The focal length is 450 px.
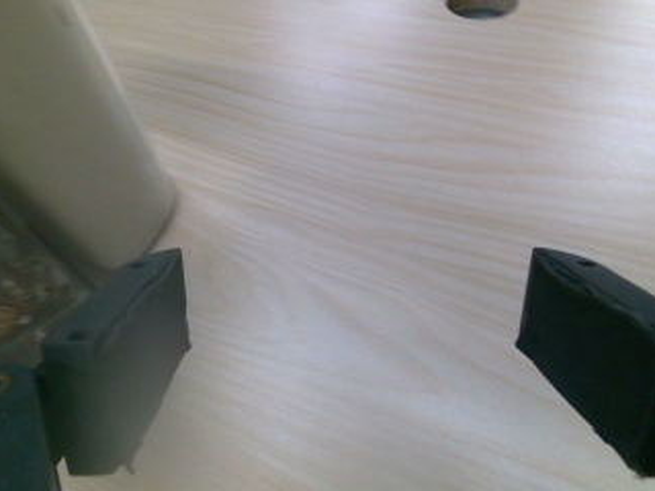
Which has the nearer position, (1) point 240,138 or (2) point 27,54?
(2) point 27,54

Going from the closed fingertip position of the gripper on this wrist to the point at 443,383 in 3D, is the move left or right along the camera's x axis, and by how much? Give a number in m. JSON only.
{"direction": "right", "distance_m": 0.038}

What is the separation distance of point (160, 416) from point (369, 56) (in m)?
0.247

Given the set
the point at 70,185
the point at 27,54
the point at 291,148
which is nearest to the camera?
the point at 27,54

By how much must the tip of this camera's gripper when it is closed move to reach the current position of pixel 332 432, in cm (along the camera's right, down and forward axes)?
(-0.4, 6.3, 5.1)

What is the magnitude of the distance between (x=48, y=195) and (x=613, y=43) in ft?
1.048

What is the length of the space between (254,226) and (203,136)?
8.1cm

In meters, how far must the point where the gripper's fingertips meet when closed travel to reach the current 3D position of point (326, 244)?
0.100

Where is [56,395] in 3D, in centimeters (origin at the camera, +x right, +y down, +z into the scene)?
(-3.9, 2.2, 6.3)

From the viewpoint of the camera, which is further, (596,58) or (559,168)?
(596,58)

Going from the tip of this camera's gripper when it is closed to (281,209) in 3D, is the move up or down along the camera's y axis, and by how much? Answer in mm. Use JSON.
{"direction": "up", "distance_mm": 25}

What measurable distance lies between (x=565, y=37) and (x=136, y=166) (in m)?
0.271

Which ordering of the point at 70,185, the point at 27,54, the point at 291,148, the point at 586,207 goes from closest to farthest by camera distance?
the point at 27,54, the point at 70,185, the point at 586,207, the point at 291,148

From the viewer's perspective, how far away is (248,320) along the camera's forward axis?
0.193m

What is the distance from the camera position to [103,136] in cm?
17.3

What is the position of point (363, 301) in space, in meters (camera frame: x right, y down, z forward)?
(0.015, 0.024, 0.193)

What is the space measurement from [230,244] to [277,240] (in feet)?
0.077

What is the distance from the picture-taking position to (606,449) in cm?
15.3

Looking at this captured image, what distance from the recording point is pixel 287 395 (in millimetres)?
173

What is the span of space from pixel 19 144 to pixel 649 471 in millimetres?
182

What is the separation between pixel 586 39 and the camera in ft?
0.922

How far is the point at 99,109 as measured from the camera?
169mm

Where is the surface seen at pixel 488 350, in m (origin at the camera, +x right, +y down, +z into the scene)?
(0.063, 0.041, 0.175)

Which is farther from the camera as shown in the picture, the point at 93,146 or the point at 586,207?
the point at 586,207

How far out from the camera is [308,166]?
0.797 feet

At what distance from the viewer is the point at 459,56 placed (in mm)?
285

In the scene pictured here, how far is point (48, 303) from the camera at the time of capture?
17.1 cm
